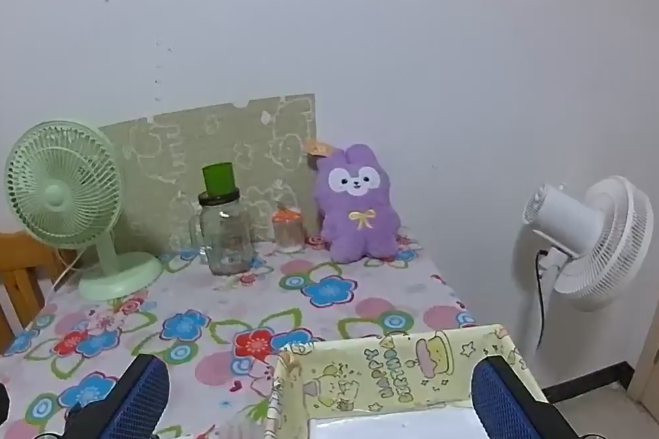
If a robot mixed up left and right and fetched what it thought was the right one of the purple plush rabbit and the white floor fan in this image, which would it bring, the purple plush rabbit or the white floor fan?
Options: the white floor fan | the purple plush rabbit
the purple plush rabbit
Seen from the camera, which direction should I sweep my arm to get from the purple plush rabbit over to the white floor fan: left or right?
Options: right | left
right
